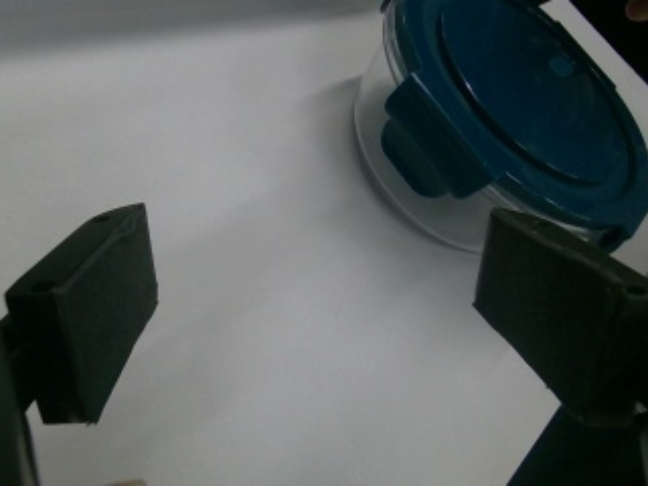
The camera is separated from the spot at (116, 150) by 16.6 centimeters.
The estimated depth of the spot at (63, 175) from the camera is 15.1 centimeters.
From the look of it, the container at (507, 112) is 17.7 centimeters from the camera.
The estimated depth of the spot at (241, 438) from the camera is 14.2 centimeters.
